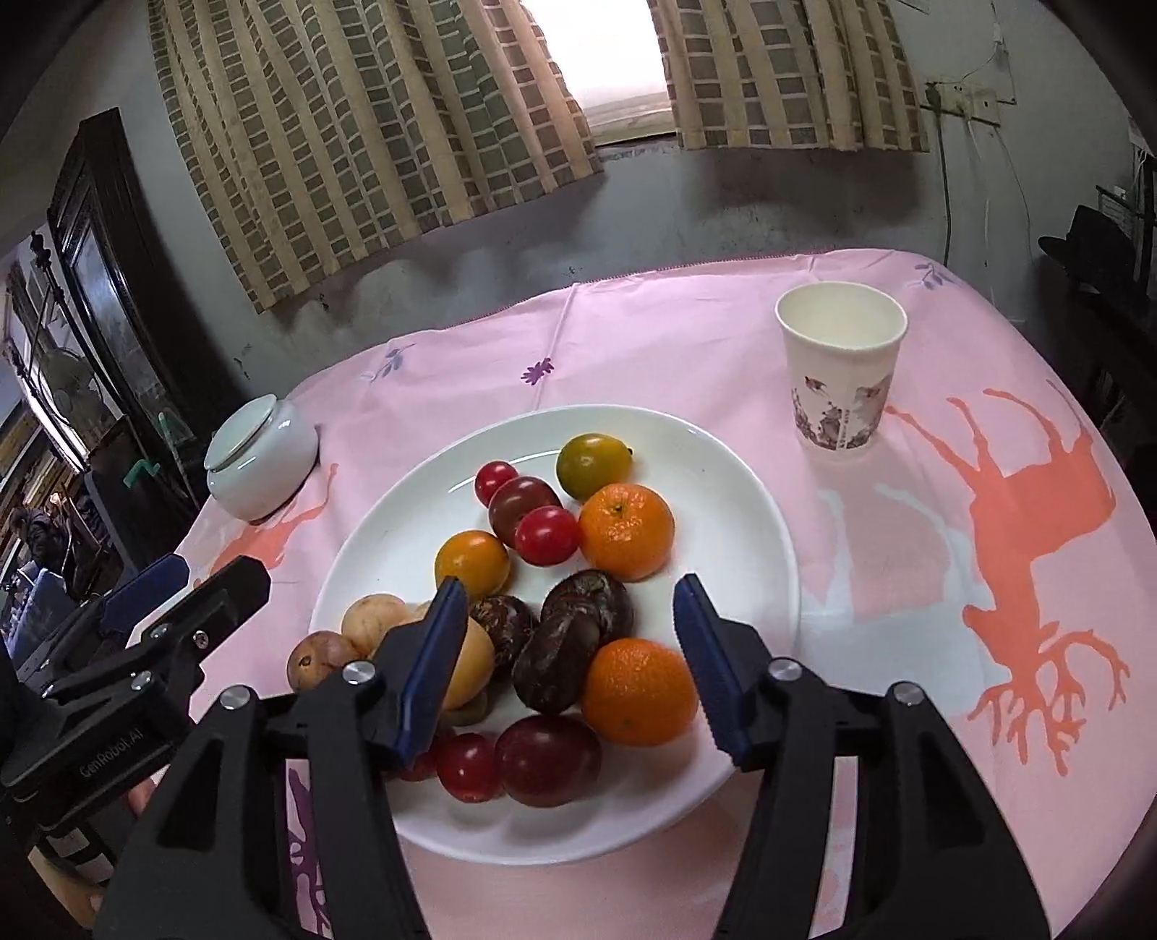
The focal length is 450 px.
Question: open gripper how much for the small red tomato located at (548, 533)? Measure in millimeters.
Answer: It measures about 29 millimeters.

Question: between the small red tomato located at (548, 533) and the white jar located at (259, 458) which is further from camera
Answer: The white jar, I'd say.

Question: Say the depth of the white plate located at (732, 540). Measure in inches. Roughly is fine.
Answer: Its depth is about 8 inches.

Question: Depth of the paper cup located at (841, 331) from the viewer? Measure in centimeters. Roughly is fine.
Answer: Roughly 21 centimeters.

